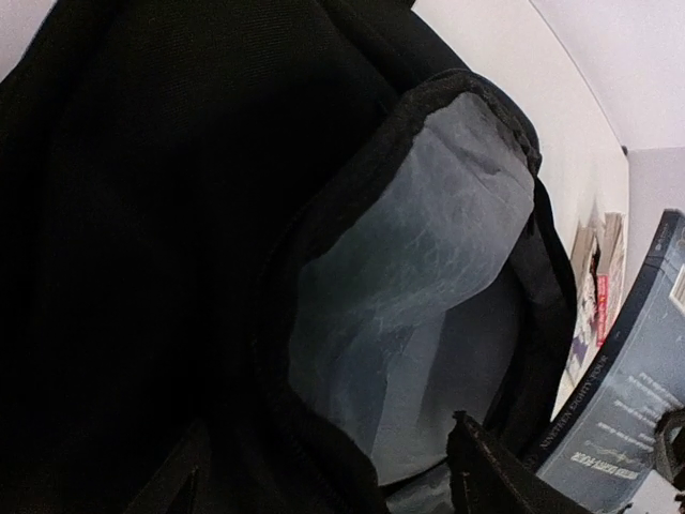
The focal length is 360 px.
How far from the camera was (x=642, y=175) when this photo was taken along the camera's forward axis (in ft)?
2.161

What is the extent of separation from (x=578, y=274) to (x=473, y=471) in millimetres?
435

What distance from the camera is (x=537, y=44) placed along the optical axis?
0.380 m

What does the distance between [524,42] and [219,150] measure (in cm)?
42.4

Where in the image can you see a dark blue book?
(632, 397)

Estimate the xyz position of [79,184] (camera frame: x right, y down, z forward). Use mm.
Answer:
(-85, -22, 100)

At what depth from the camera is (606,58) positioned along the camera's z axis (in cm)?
46.0

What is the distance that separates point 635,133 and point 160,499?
38.79 inches

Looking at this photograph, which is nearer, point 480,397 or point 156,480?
point 156,480

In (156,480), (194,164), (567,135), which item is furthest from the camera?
(567,135)

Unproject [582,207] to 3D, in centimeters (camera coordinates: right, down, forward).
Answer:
(36.9, -6.4, 45.1)

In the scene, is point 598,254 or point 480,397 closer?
point 480,397

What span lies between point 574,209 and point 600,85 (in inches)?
13.53

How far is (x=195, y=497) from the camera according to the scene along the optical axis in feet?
0.257

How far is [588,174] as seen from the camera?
1.537 ft

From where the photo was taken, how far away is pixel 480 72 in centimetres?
29.6

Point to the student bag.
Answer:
(162,214)

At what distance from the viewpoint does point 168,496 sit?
0.063 meters

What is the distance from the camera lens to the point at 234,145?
0.127 m
